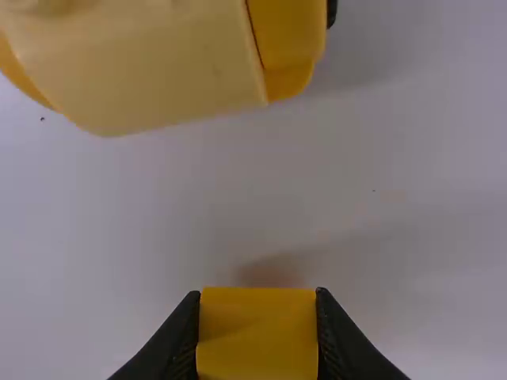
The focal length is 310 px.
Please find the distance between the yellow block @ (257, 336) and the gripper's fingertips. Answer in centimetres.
1.2 centimetres
